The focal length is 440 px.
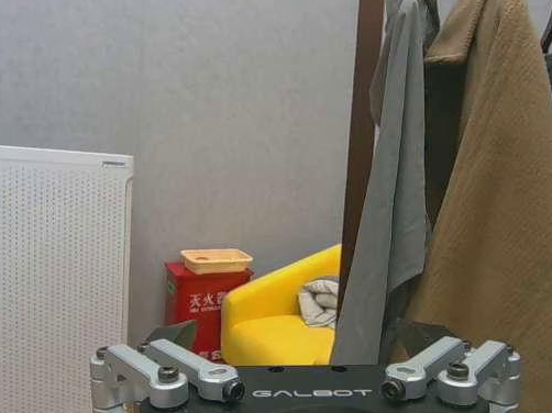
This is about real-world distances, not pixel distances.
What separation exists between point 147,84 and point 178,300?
0.900 m

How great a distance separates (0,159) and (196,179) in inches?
32.67

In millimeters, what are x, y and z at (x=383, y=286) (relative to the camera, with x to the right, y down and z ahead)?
(82, 61, 329)

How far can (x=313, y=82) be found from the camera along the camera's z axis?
2197 mm

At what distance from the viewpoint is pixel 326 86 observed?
2235 mm

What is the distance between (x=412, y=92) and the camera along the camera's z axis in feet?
1.188

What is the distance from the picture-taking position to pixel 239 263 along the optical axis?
180.5 cm

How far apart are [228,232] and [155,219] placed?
0.349 metres

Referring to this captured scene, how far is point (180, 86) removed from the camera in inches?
74.32

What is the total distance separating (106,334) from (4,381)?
31.3cm

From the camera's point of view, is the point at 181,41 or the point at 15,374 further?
the point at 181,41

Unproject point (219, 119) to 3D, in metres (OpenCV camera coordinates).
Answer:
(-0.256, -0.393, 1.982)

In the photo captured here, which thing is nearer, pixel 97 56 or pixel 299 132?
pixel 97 56

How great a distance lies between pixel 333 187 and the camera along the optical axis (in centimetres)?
231.4

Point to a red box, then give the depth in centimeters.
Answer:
[197,300], 174.4 centimeters

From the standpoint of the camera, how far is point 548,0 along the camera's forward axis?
1.702m

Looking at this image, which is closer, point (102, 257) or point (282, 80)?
point (102, 257)

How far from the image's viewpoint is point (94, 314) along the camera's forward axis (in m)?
1.400

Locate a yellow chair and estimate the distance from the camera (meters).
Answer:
(274, 316), 1.776 meters
